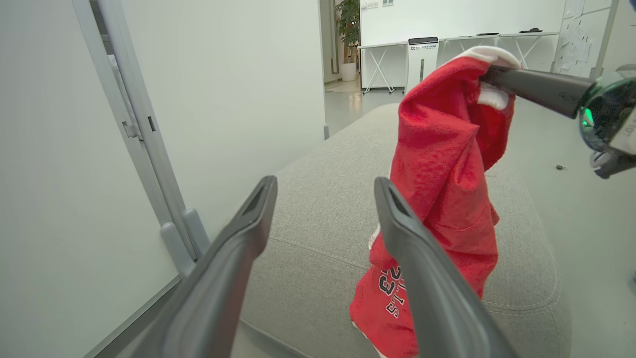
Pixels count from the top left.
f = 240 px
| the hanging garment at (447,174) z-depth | 17 centimetres |
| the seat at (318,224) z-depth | 39 centimetres |
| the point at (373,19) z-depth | 341 centimetres |
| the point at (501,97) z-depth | 18 centimetres |
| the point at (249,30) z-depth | 80 centimetres |
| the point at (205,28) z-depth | 65 centimetres |
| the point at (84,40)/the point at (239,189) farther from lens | the point at (239,189) |
